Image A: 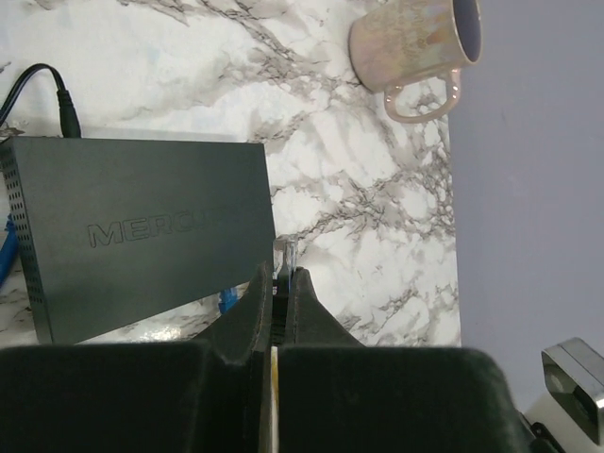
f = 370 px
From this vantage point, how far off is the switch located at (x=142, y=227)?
8.1 in
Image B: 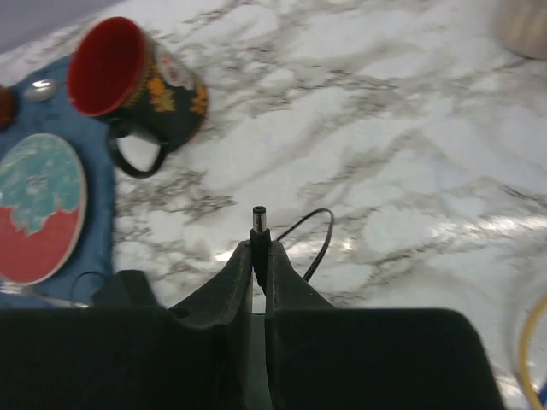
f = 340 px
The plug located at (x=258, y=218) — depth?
4.9 in
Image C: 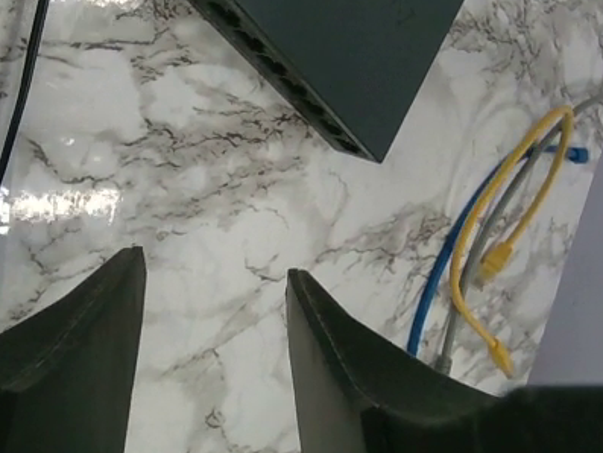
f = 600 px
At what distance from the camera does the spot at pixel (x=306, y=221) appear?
10.7 in
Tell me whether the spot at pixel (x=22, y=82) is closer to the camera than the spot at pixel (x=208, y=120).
Yes
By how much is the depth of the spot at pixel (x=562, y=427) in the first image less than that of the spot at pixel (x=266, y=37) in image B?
6.8 in
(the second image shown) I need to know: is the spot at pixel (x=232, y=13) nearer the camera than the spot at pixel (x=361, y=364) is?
No
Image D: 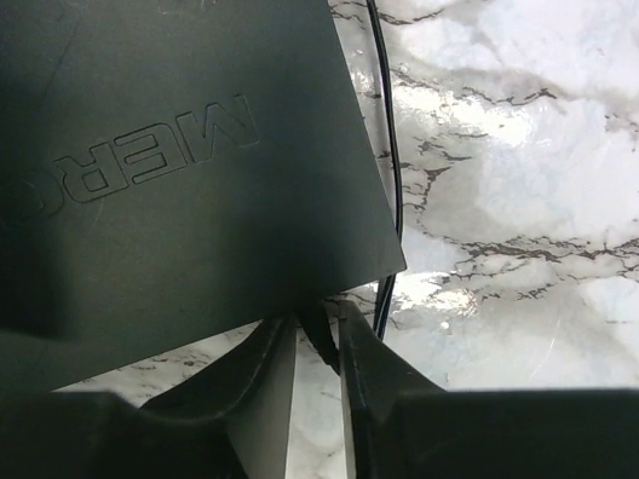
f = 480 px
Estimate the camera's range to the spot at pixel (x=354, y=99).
4.3 in
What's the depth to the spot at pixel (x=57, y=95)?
4.1 in
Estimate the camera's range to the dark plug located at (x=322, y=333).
5.7 in
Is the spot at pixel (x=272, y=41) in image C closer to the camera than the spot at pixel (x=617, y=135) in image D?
No
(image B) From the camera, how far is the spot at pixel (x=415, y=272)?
11.8 in
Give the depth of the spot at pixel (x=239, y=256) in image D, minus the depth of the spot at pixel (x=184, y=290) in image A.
-4.2 in
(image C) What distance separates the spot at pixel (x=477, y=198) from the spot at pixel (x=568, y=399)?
15.4 in
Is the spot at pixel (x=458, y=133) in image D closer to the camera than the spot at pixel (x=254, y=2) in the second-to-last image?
Yes
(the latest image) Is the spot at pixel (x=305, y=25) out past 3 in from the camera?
Yes
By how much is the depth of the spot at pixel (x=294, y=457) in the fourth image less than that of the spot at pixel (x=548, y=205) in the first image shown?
15.4 in
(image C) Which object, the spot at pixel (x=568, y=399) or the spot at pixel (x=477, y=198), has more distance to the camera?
The spot at pixel (x=477, y=198)
